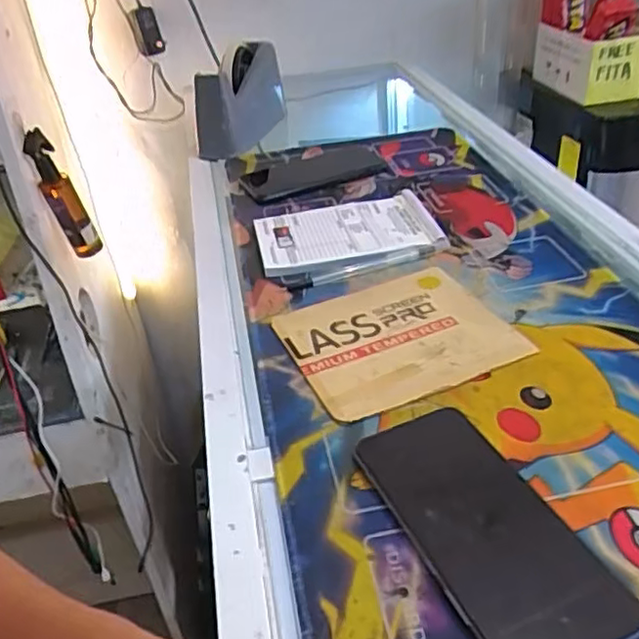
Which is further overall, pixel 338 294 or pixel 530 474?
pixel 338 294

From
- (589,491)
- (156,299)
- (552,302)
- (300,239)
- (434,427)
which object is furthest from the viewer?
(156,299)

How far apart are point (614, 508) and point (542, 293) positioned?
0.213 meters

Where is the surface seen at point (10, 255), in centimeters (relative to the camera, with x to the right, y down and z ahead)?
(-55.3, -11.4, 115.1)

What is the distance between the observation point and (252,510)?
0.372 meters

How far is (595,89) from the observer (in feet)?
3.201

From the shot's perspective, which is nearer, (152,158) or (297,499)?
(297,499)

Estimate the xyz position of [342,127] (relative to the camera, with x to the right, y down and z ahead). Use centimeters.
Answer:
(4.5, -37.5, 125.6)

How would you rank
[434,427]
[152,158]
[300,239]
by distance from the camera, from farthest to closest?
1. [152,158]
2. [300,239]
3. [434,427]

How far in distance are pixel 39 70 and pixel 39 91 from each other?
0.025 m

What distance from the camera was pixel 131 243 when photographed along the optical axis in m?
1.279

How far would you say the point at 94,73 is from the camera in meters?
1.015

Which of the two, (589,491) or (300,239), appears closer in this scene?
(589,491)

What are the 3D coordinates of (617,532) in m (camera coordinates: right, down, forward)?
(0.155, 0.110, 0.334)

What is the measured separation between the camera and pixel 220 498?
1.237ft

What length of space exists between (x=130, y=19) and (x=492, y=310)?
73.4 cm

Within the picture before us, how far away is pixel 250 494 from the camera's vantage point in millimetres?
382

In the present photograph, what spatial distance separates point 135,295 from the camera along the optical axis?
1293mm

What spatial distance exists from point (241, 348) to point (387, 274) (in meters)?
0.151

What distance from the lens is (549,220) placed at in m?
0.608

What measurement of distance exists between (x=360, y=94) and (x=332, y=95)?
0.052m

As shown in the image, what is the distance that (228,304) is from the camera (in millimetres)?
545

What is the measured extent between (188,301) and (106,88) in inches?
16.84
